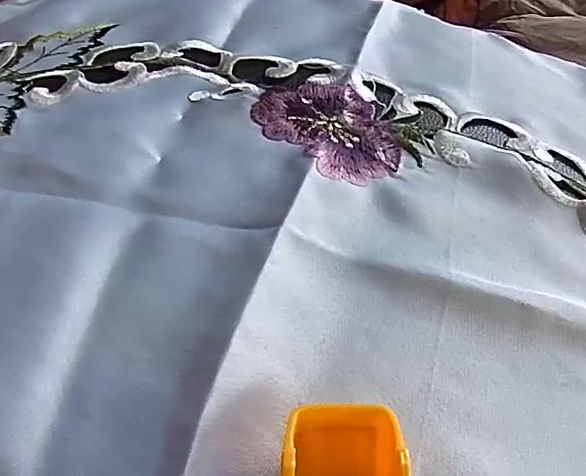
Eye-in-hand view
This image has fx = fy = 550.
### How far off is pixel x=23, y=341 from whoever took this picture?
0.131 metres

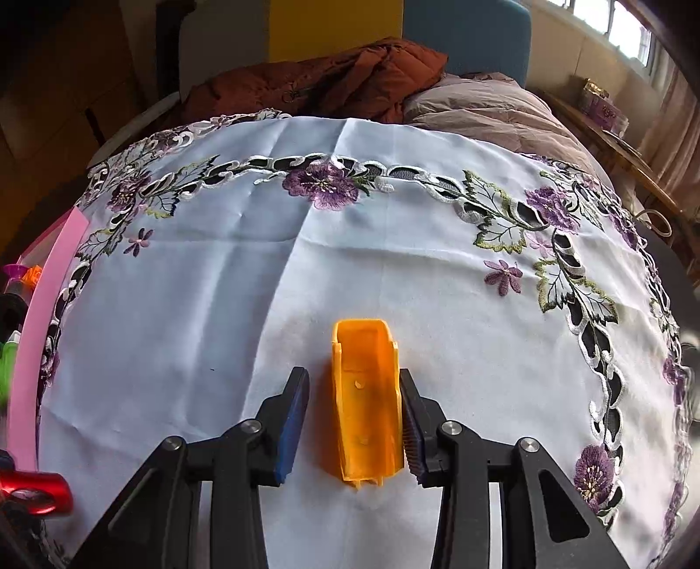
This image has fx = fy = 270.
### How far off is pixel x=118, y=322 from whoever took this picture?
0.127 metres

